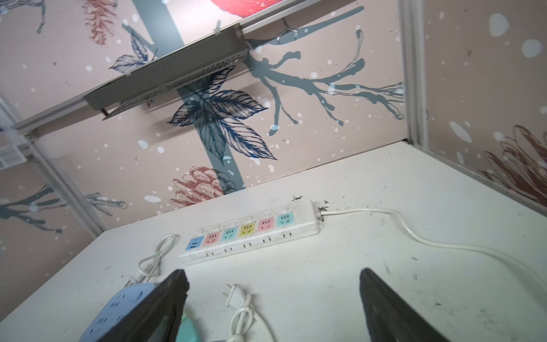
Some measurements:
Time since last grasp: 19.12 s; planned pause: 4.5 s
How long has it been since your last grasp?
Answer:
19.12 s
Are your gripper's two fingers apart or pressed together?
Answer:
Apart
Can you tell how far the long power strip at (x=251, y=234) is from the camera? Give it in cm.
Answer:
38.9
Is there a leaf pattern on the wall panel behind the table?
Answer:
Yes, the wall panel is decorated with leaves.
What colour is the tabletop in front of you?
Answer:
White
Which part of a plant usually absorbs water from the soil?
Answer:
The roots
